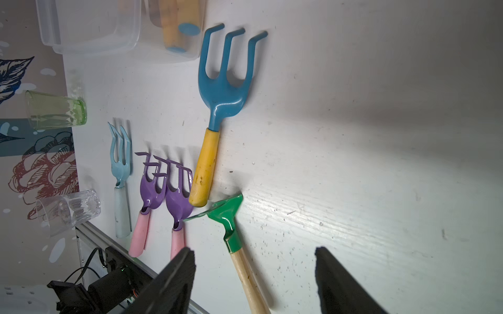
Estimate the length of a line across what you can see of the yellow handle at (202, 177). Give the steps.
True size ≈ 9.8 cm
Edges: (196, 206), (214, 131)
Size in pixels = √((214 − 196)² + (206 − 131)²) = 77 px
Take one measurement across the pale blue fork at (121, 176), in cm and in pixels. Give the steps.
True size ≈ 19.8 cm
Edges: (119, 134), (124, 237)
Size in pixels = √((124 − 119)² + (237 − 134)²) = 103 px
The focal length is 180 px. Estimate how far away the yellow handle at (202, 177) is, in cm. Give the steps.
Distance = focal length × true size ÷ size in pixels = 180 × 9.8 ÷ 77 = 22.9 cm
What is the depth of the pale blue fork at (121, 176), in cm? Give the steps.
Distance = focal length × true size ÷ size in pixels = 180 × 19.8 ÷ 103 = 34.6 cm
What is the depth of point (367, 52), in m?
0.147
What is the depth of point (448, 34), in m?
0.124
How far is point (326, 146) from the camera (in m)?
0.171
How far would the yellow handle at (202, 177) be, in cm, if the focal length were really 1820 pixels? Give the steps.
Distance = focal length × true size ÷ size in pixels = 1820 × 9.8 ÷ 77 = 231.6 cm
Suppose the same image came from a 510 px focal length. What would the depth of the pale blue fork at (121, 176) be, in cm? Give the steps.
Distance = focal length × true size ÷ size in pixels = 510 × 19.8 ÷ 103 = 98.0 cm
